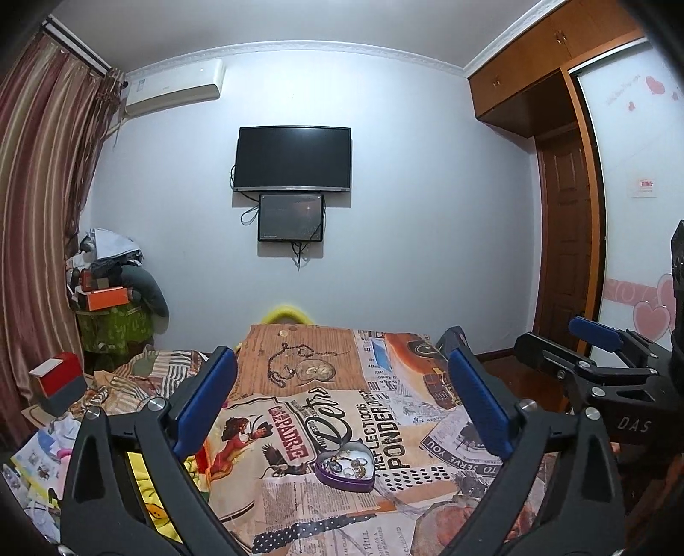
estimated depth of point (290, 76) (metres): 1.48
larger camera distance point (308, 60) or point (220, 381): point (308, 60)
point (143, 312) camera range (metres): 1.37
